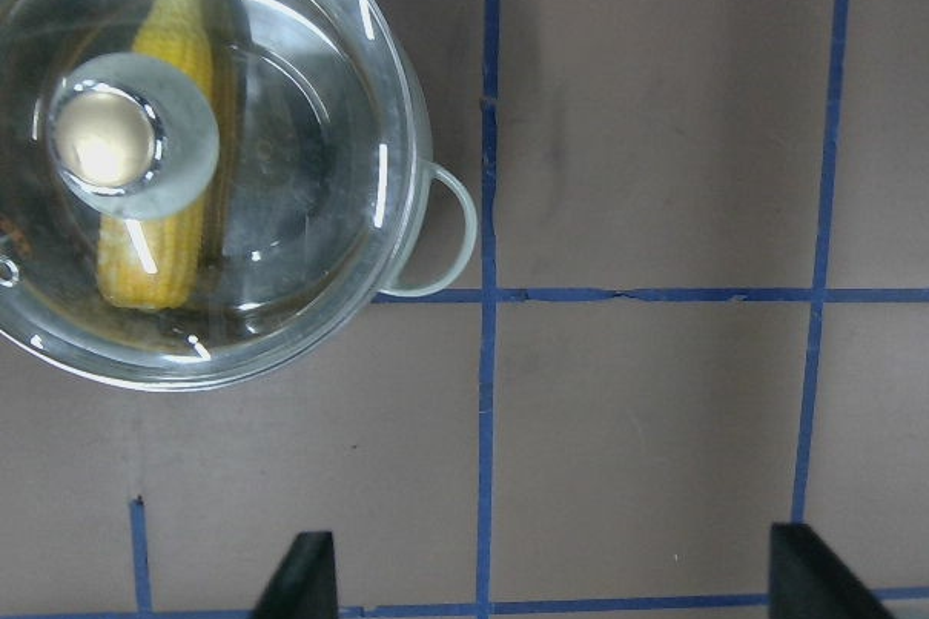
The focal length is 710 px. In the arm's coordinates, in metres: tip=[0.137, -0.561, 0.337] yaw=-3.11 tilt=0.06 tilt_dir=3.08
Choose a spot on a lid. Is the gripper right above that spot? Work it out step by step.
Lid: pixel (209, 168)
Where the gripper would land: (484, 320)
Offset right in the picture ≈ -0.124 m
Offset up in the picture ≈ 0.096 m
Picture right, in the arm's axes = (cos(yaw), sin(yaw)) = (cos(-3.11), sin(-3.11)) = (-1.000, -0.032)
Picture up, in the arm's axes = (-sin(yaw), cos(yaw)) = (0.032, -1.000)
Move = offset right · picture right + offset up · picture up = -0.124 · (-1.000, -0.032) + 0.096 · (0.032, -1.000) = (0.127, -0.092) m
Goal = tip + move = (0.137, -0.561) + (0.127, -0.092) = (0.264, -0.653) m
Length of the move = √(0.127² + (-0.092)²) = 0.157 m
Lined up (within 0.02 m)? 0.157 ≥ 0.02, so no
